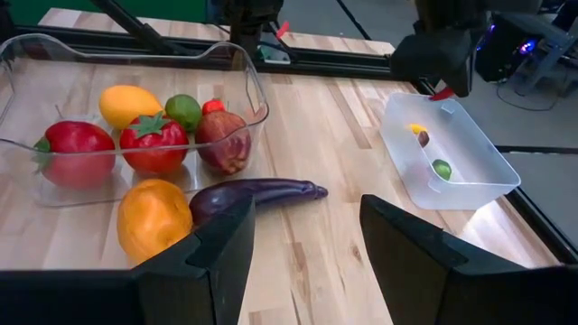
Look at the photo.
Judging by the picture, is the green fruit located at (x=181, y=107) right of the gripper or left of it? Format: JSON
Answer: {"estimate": "left"}
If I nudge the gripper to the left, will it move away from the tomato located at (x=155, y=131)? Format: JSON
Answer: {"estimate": false}
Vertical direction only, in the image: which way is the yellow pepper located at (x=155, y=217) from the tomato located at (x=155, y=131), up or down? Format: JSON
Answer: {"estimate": "down"}
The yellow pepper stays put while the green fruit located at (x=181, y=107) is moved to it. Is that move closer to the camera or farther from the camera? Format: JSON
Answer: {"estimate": "closer"}
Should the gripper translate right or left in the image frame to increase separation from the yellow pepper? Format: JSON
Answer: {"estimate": "right"}
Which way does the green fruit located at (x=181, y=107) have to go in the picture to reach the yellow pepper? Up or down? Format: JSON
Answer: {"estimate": "down"}
